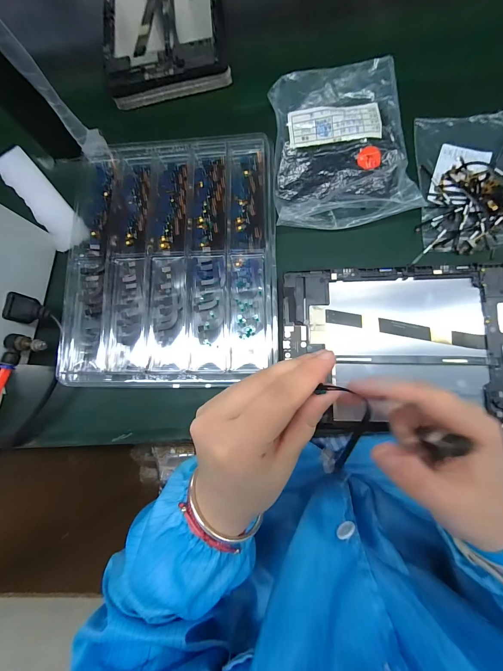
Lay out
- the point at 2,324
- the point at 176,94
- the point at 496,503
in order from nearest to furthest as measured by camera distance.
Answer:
the point at 496,503 → the point at 2,324 → the point at 176,94

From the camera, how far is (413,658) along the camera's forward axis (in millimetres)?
164

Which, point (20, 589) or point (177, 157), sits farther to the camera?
point (20, 589)

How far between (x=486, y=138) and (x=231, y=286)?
0.316 m

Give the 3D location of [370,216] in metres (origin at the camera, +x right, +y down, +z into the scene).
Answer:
(0.124, -0.123, 0.286)

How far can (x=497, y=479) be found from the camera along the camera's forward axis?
0.502 ft

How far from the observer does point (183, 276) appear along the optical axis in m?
0.292

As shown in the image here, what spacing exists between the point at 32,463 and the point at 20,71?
0.661m

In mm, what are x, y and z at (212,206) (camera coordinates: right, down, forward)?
(-43, -143, 305)

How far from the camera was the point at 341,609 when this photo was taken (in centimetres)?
20.1

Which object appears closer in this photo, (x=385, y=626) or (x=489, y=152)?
(x=385, y=626)

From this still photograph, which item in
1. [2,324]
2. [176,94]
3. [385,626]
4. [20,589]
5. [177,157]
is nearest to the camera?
[385,626]

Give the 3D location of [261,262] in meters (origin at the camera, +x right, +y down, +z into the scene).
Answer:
(0.010, -0.079, 0.297)

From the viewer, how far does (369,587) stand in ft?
0.663

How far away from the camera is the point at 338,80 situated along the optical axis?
1.016ft

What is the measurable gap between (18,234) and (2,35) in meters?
0.163

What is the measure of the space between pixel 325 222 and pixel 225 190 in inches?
4.61

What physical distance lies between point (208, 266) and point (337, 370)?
16.8cm

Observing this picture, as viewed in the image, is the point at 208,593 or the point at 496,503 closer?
the point at 496,503

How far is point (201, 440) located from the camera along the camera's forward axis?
146 millimetres

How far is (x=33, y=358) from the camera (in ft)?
1.064

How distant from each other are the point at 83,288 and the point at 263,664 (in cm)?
34.4

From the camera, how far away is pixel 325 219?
301mm
